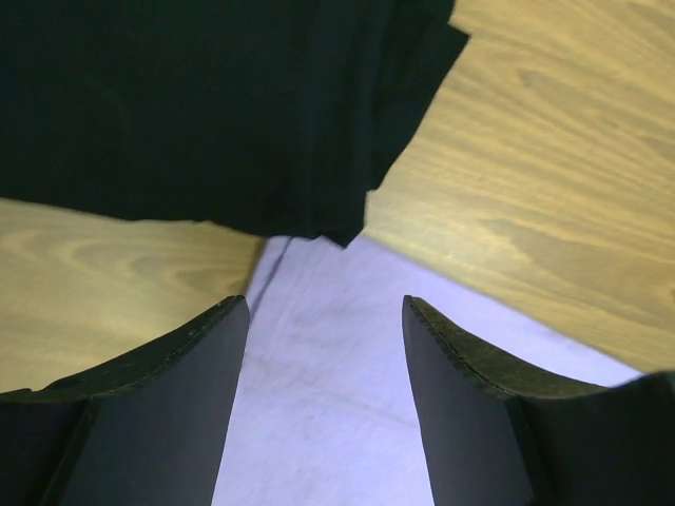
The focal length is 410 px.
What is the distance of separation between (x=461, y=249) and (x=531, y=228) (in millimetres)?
53

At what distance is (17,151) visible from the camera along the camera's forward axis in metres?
0.170

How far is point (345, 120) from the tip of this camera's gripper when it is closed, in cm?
8.8

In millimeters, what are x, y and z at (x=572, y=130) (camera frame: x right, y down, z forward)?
(152, -85, 269)

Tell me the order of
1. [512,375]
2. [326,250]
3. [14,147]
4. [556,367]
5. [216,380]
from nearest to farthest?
[512,375] < [216,380] < [14,147] < [326,250] < [556,367]

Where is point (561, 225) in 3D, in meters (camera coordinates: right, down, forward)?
(0.151, -0.023, 0.280)

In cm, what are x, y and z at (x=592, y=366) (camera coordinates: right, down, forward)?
(19.0, 8.1, 30.9)

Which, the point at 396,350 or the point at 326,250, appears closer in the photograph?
the point at 326,250

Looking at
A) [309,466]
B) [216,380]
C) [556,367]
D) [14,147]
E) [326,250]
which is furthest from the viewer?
[556,367]

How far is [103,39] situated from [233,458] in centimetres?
22.8

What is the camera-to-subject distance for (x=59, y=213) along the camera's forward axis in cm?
20.0

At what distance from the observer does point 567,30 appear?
0.834 ft

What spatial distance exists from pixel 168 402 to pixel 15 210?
17.3 cm

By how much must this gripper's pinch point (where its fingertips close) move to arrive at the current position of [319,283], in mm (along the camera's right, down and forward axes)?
(-7, -2, 92)

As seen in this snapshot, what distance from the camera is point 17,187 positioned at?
0.585 ft

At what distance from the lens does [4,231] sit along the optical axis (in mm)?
196

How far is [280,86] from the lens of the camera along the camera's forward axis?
18.4 centimetres

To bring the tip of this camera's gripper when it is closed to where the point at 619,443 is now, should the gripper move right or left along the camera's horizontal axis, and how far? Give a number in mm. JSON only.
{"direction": "right", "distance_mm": 34}

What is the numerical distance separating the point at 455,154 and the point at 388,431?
0.604 ft

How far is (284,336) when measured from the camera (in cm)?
24.2

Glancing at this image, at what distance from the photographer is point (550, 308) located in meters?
0.291

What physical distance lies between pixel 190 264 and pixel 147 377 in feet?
0.496

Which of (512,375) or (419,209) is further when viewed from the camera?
(419,209)

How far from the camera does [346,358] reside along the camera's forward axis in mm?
256

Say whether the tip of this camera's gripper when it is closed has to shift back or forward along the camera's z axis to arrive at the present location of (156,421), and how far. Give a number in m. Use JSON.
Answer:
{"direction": "back", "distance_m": 0.071}

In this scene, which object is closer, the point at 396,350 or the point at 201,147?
the point at 201,147

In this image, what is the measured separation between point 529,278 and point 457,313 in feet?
0.193
